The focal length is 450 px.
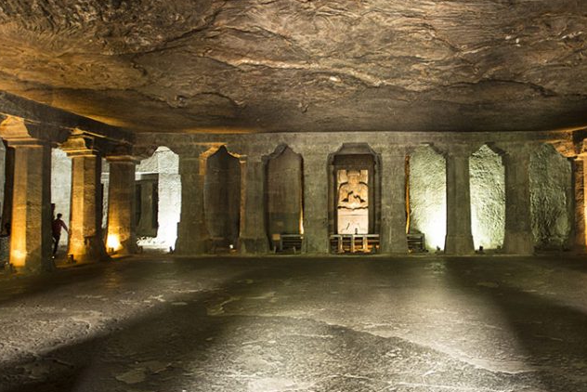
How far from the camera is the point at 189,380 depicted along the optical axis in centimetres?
339

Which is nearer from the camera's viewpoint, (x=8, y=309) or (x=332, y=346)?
(x=332, y=346)

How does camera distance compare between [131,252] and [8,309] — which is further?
[131,252]

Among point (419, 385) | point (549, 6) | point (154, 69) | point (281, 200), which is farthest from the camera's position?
point (281, 200)

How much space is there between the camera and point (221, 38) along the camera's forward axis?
19.0ft

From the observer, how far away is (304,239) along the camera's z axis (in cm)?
1273

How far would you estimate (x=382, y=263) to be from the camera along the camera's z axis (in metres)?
10.4

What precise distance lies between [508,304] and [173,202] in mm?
15379

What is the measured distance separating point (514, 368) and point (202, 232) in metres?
11.0

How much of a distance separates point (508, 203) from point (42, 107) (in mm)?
11374

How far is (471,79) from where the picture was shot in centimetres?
696

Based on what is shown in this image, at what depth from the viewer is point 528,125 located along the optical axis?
1069 cm

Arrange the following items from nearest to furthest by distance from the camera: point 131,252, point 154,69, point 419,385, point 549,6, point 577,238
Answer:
point 419,385, point 549,6, point 154,69, point 577,238, point 131,252

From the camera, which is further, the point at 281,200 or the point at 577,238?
the point at 281,200

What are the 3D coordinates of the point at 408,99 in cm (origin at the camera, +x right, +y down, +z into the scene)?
(223, -186, 843)

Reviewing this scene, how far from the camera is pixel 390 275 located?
27.4ft

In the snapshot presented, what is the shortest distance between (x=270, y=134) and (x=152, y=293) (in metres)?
6.70

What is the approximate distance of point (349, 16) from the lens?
499 centimetres

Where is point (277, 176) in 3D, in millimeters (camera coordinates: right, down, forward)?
(-540, -770, 17629)

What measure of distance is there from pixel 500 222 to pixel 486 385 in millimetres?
12697

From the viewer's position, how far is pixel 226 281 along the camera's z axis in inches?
314

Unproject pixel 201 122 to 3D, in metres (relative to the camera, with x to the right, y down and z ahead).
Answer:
(-2.18, -1.80, 11.39)

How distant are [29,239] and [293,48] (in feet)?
23.6
